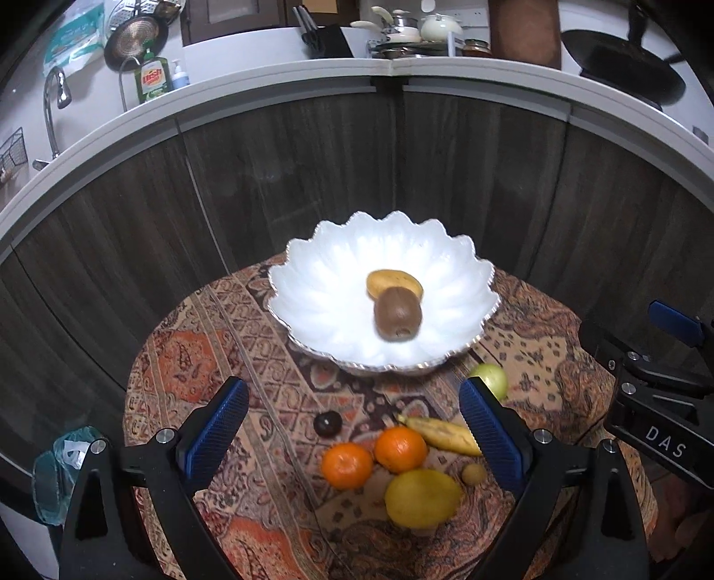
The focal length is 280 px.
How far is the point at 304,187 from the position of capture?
0.513 metres

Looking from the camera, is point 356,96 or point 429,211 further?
point 429,211

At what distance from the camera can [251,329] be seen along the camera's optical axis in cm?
36.0

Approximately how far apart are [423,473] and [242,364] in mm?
244

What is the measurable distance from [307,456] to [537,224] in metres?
0.470

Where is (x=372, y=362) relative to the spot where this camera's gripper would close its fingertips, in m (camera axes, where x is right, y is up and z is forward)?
(0.022, -0.033, 0.173)

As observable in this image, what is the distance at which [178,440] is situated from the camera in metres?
0.064

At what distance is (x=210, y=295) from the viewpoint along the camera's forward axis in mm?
417

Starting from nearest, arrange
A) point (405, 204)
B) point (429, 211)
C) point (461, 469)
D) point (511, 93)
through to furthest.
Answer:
point (461, 469) → point (511, 93) → point (429, 211) → point (405, 204)

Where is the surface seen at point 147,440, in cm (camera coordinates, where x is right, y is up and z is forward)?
(-25.1, -16.8, 23.3)

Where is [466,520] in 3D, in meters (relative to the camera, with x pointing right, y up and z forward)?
(0.101, -0.197, 0.173)

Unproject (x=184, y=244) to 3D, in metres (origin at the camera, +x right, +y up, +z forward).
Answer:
(-0.312, 0.106, 0.431)

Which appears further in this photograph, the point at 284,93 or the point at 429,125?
the point at 429,125

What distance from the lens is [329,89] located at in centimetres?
40.6

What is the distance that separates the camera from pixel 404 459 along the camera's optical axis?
0.657ft

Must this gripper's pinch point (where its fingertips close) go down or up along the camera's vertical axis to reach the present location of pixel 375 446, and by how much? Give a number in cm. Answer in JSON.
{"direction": "down", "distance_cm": 9.2}

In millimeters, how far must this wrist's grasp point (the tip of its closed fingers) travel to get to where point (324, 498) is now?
165

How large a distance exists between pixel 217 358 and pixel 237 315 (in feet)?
0.251

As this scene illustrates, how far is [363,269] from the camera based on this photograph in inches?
16.28

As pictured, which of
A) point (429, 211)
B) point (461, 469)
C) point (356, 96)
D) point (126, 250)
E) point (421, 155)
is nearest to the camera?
point (461, 469)

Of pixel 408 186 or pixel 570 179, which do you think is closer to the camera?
pixel 570 179

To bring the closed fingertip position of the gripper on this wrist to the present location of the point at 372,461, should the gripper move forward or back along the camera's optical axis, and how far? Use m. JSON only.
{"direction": "forward", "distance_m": 0.083}

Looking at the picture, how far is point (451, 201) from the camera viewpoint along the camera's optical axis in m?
0.514

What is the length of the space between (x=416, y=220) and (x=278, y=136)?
1.237 feet

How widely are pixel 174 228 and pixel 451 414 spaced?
20.06 inches

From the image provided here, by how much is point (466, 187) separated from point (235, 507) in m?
0.599

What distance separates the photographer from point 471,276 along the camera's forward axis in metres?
0.344
